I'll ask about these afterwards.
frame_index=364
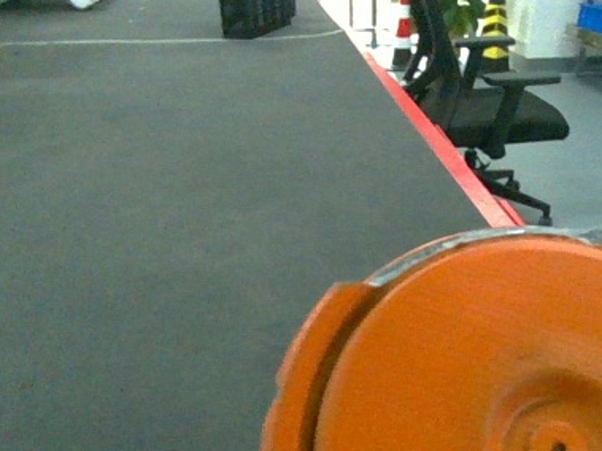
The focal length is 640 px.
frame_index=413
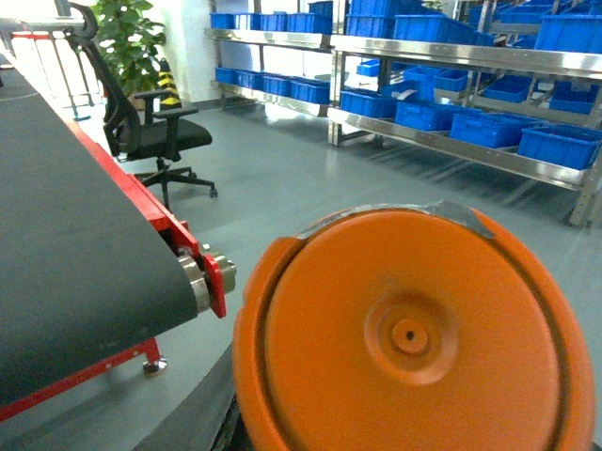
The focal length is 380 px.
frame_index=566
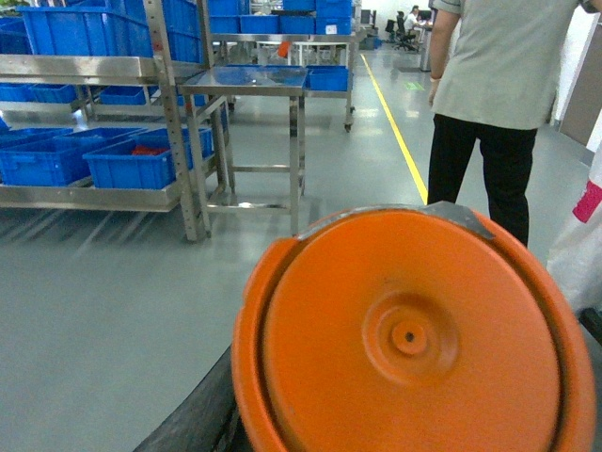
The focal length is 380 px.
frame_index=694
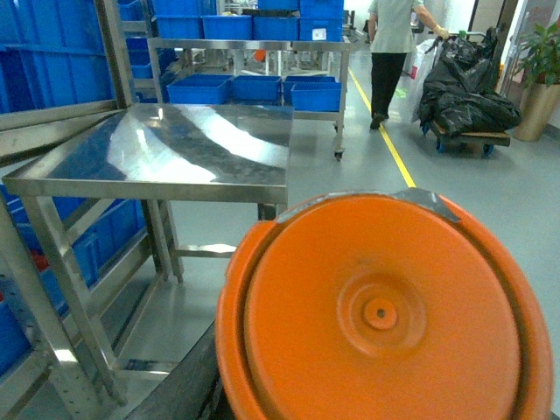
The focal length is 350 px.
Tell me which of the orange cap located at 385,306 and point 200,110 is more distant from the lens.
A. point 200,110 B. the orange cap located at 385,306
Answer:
A
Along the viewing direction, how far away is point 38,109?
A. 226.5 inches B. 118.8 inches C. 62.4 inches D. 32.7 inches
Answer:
D
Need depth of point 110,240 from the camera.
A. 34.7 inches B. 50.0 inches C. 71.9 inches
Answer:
B
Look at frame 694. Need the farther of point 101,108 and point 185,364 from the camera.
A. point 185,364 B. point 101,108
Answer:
B
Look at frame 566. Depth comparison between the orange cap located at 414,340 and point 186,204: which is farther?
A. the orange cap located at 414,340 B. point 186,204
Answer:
B
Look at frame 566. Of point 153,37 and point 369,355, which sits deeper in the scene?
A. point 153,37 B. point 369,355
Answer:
A
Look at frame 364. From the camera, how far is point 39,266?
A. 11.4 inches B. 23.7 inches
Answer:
B
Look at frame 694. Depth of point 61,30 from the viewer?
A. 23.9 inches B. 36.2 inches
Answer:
B
